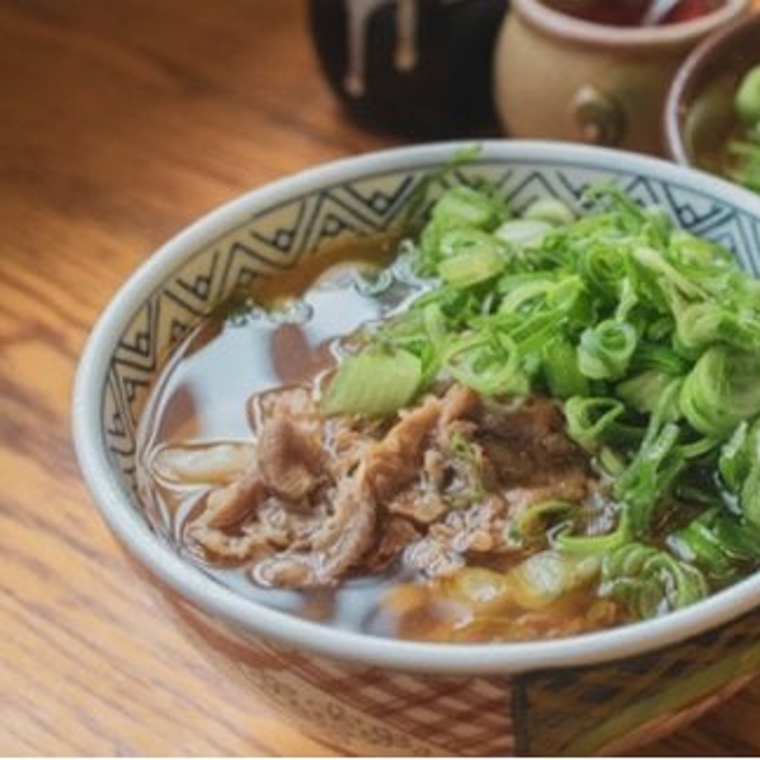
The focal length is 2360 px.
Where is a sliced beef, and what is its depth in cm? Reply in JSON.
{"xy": [387, 488], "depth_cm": 45.2}
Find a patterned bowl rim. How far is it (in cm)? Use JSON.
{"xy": [476, 655], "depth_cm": 39.8}
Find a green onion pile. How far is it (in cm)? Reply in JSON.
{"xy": [620, 380], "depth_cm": 46.4}
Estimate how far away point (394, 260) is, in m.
0.528
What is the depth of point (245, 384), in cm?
49.7
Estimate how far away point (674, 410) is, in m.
0.456
